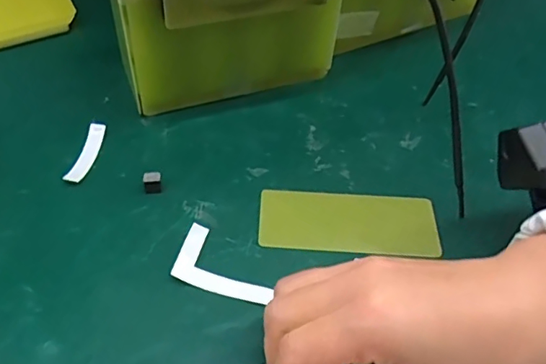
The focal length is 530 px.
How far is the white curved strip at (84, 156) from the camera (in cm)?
33.0
